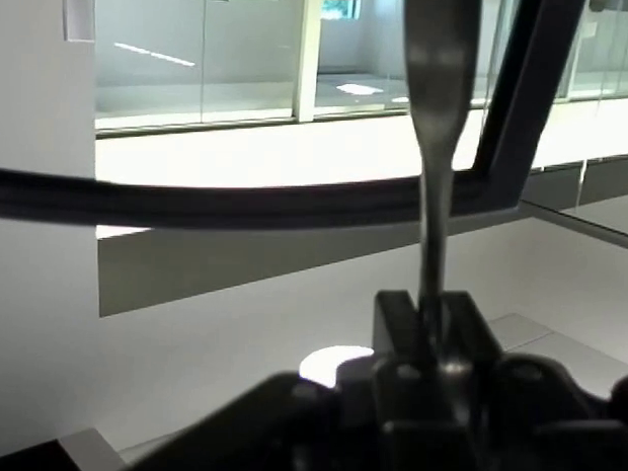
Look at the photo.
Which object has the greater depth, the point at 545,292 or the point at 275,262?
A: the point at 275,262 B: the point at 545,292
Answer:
B: the point at 545,292
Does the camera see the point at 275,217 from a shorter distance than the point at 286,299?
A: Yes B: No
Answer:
A: Yes
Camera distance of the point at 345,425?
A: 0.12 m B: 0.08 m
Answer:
A: 0.12 m
